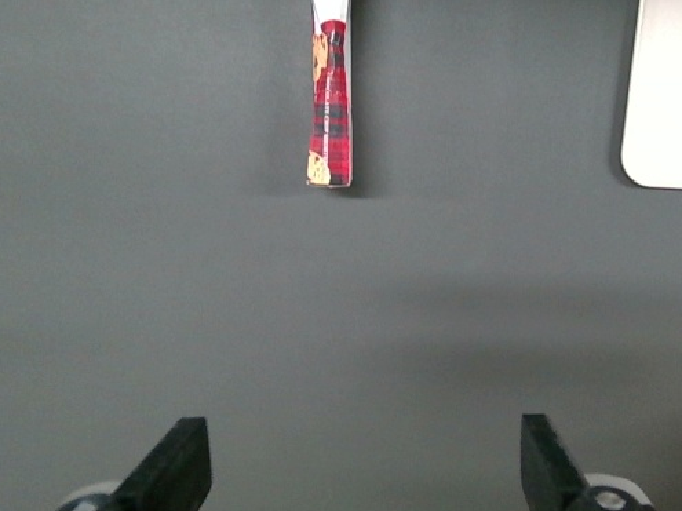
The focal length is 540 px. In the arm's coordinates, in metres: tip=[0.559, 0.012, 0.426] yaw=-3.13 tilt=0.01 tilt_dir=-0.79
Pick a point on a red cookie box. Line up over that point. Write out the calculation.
Red cookie box: pixel (329, 53)
Spot straight below the gripper: (389, 233)
Offset right in the picture ≈ -0.048 m
Offset up in the picture ≈ 0.171 m
Picture right, in the arm's axes = (cos(yaw), sin(yaw)) = (cos(-3.13), sin(-3.13)) = (-1.000, -0.012)
Picture up, in the arm's axes = (-sin(yaw), cos(yaw)) = (0.012, -1.000)
Move = offset right × picture right + offset up × picture up = -0.048 × (-1.000, -0.012) + 0.171 × (0.012, -1.000) = (0.050, -0.170) m
Goal = tip + move = (0.559, 0.012) + (0.050, -0.170) = (0.609, -0.158) m
Length of the move = √(0.050² + (-0.170)²) = 0.177 m
Lined up before moving (within 0.02 m)? 0.177 ≥ 0.02, so no
